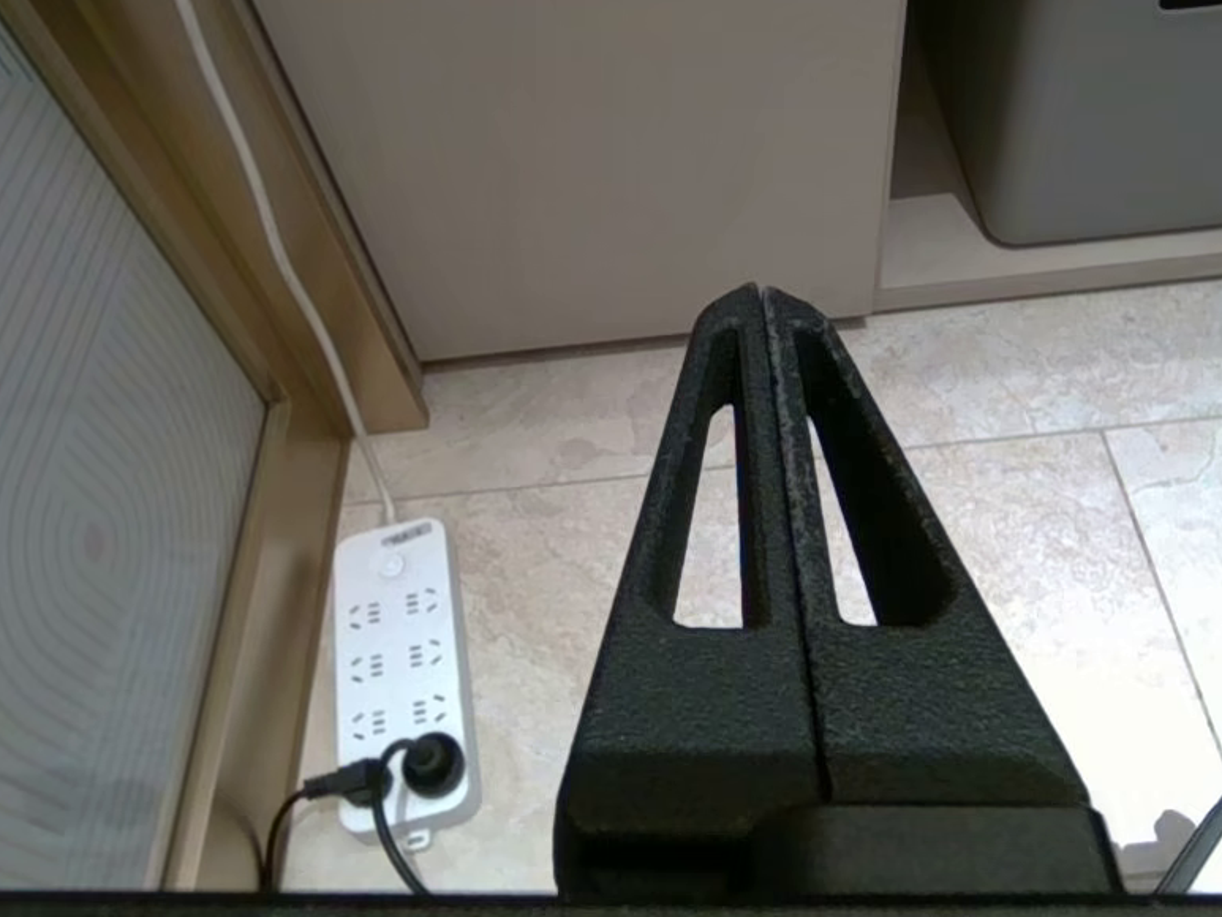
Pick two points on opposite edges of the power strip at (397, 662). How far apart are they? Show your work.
Real size ≈ 24.2 cm
Edges: (384, 527), (416, 850)
Apparent size = √((416 − 384)² + (850 − 527)²) = 325 px
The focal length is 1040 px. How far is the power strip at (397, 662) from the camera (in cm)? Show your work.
Depth = focal length × real size ÷ apparent size = 1040 × 24.2 ÷ 325 = 77.4 cm
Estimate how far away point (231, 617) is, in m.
0.699
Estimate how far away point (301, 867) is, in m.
0.695
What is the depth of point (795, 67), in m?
0.706
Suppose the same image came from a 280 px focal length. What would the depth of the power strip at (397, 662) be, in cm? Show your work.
Depth = focal length × real size ÷ apparent size = 280 × 24.2 ÷ 325 = 20.8 cm
